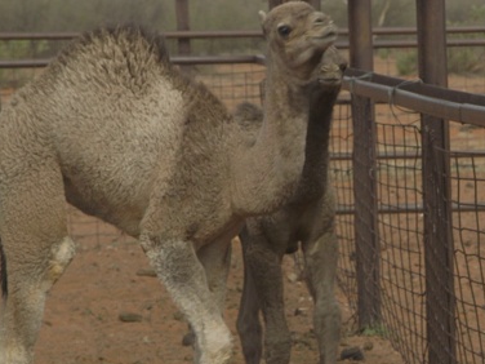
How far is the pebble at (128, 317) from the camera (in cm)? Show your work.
Edges: (118, 317), (142, 317)
Actual size ≈ 14.8 cm
Size in pixels = 142 - 118 = 24 px
Focal length ≈ 1420 px
Distance = focal length * actual size / size in pixels = 1420 * 14.8 / 24 = 875.7 cm
